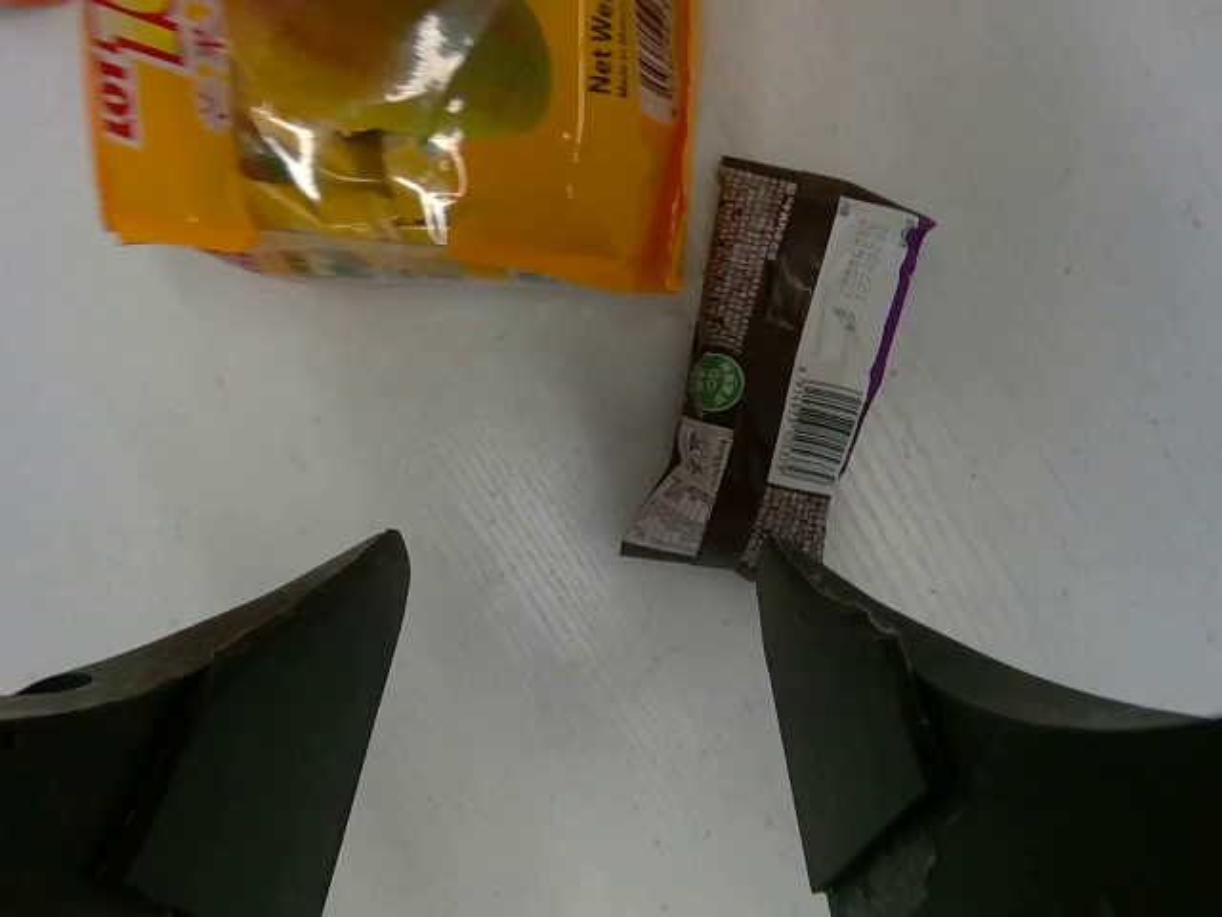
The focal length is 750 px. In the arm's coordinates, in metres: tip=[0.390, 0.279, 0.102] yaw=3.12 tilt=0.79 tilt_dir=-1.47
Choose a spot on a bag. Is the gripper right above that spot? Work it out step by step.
Bag: pixel (316, 138)
Where the gripper would land: (625, 494)
Offset right in the image ≈ -0.062 m
Offset up in the image ≈ 0.087 m
Image right, in the arm's axes = (cos(yaw), sin(yaw)) = (cos(3.12), sin(3.12)) = (-1.000, 0.022)
Image up, in the arm's axes = (-sin(yaw), cos(yaw)) = (-0.022, -1.000)
Move = offset right · image right + offset up · image up = -0.062 · (-1.000, 0.022) + 0.087 · (-0.022, -1.000) = (0.060, -0.088) m
Target = tip + move = (0.390, 0.279) + (0.060, -0.088) = (0.450, 0.191) m
Distance to move = √(0.060² + (-0.088)²) = 0.107 m
Lined up (within 0.02 m)? 0.107 ≥ 0.02, so no
